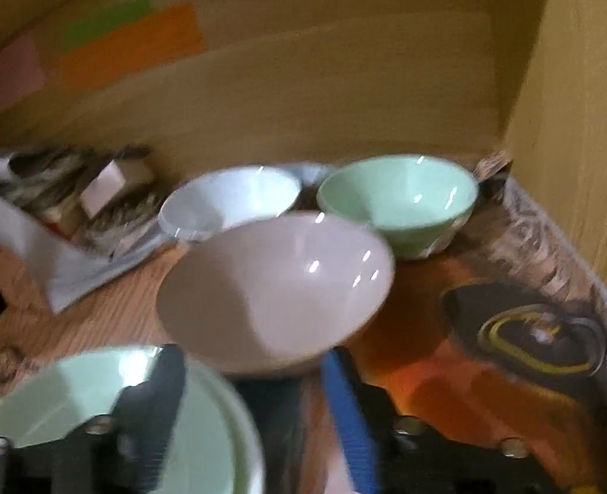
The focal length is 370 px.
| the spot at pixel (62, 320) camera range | 0.313 m. |
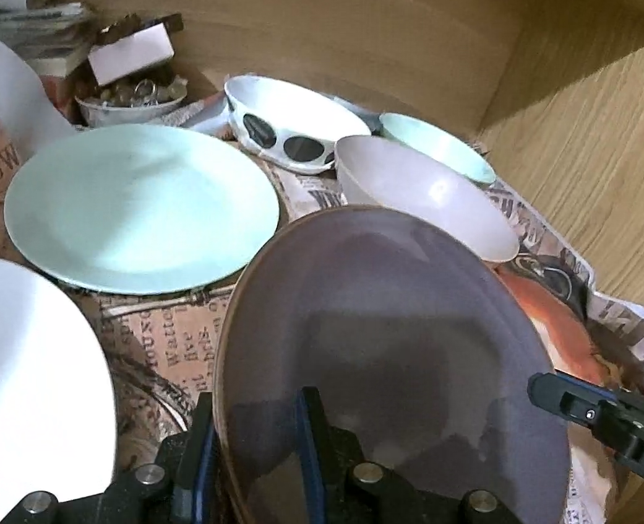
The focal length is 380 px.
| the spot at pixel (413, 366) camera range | 0.178 m. |
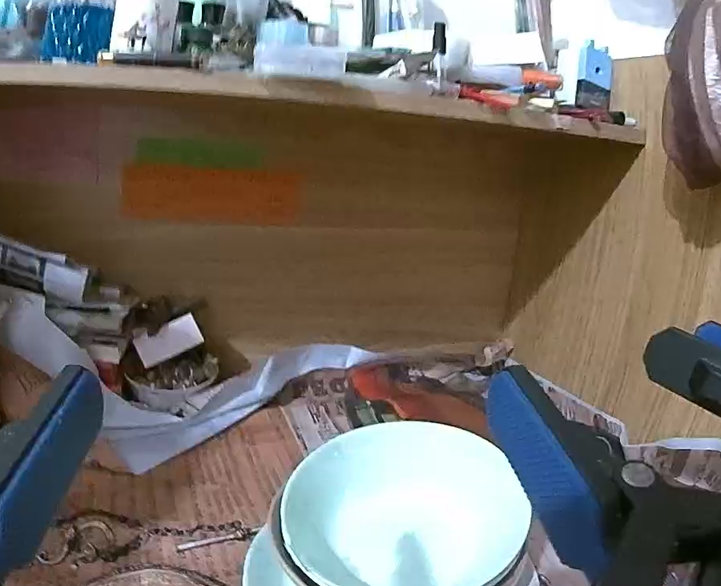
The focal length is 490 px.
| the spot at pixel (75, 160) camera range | 0.466 m. |
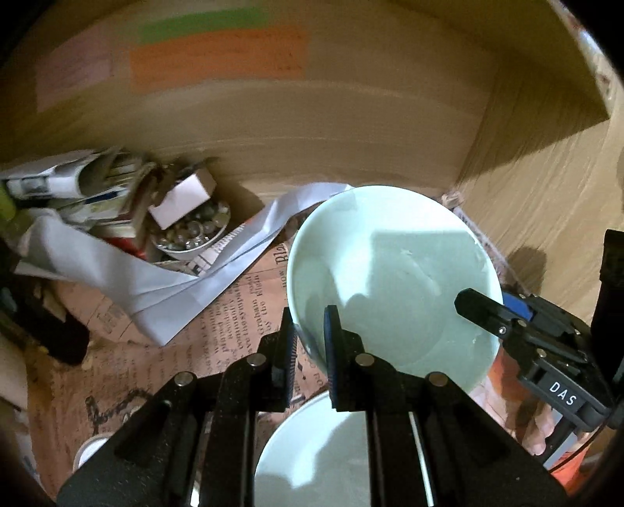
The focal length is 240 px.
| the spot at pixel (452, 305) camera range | 0.155 m. |
